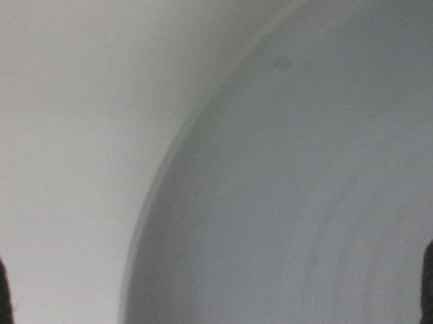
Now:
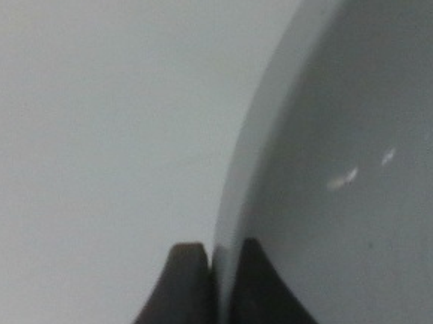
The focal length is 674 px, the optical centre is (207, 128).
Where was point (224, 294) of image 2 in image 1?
on the gripper
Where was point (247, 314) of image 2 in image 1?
on the gripper
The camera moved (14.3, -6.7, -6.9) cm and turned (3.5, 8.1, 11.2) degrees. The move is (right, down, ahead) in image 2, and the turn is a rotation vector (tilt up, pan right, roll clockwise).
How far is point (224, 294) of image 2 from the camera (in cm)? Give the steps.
Match in image 1: it moves with the camera, so can't triangulate
Estimated depth ≈ 11.1 cm
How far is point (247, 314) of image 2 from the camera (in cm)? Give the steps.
Match in image 1: it moves with the camera, so can't triangulate
Estimated depth ≈ 9.2 cm
